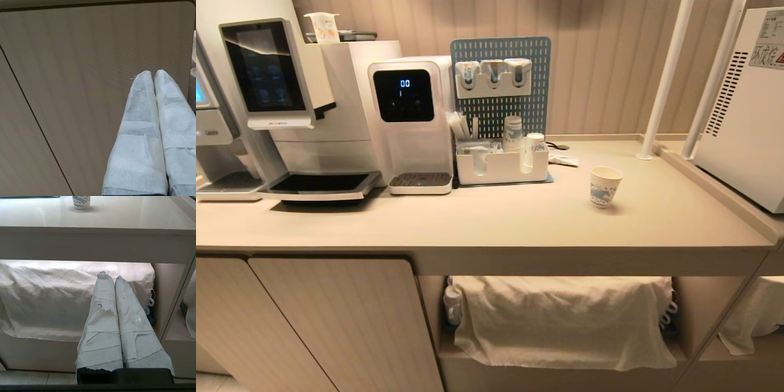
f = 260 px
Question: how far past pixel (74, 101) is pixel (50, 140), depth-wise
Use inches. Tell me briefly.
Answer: About 5.3 inches.

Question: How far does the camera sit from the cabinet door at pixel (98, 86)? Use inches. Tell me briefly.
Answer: Roughly 25.0 inches from the viewpoint.

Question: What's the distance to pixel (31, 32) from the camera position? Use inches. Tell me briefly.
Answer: Looks like 21.9 inches.

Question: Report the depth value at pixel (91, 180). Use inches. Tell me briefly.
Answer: It's roughly 37.9 inches from the lens.

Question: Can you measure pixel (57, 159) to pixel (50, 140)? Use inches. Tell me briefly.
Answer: About 4.0 inches, straight-line.

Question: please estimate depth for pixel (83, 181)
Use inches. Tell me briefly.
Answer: Depth: 38.4 inches.

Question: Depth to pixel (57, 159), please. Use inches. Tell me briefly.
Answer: It's 34.9 inches away.

